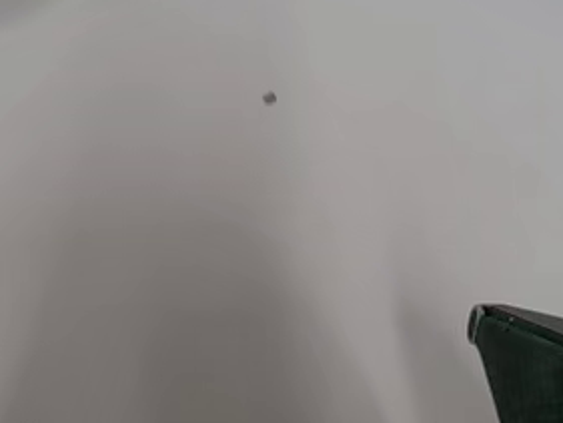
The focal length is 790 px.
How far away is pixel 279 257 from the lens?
0.145m

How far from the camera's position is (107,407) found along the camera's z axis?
0.371 ft

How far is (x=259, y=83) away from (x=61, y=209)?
0.063 meters

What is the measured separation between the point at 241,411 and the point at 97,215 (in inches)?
1.99

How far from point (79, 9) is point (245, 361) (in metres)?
0.116

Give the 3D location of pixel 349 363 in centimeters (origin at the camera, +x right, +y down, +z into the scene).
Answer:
(1.1, 2.4, 12.8)

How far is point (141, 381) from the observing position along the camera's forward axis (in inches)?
4.64

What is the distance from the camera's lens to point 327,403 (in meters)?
0.121

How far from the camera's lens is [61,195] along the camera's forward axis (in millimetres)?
149

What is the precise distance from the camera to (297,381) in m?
0.123

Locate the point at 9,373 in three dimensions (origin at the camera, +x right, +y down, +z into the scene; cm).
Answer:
(-4.1, 2.4, 11.5)

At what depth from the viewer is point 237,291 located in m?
0.136

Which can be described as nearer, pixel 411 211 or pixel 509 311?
pixel 509 311

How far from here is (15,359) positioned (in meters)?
0.117

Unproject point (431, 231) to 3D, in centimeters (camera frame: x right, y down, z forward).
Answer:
(2.8, 0.4, 15.6)

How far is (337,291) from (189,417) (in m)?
0.038

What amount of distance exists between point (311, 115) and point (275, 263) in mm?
50

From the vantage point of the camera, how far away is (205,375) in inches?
4.77

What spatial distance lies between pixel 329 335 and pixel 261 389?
0.055 ft
